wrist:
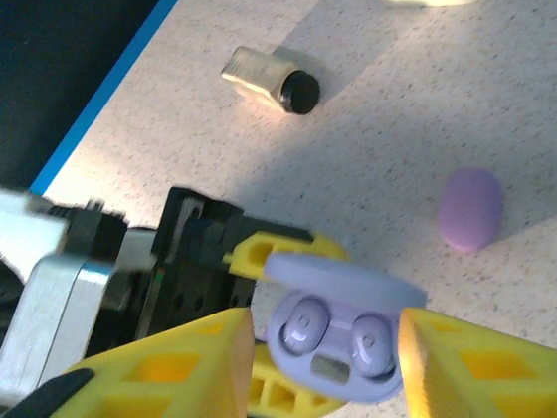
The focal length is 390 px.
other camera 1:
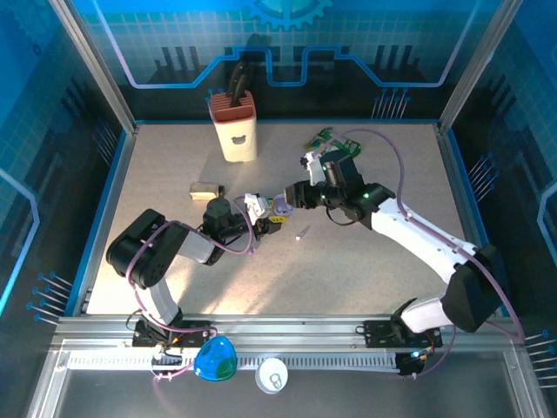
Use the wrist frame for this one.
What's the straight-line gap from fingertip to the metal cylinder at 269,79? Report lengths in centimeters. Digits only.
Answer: 31.9
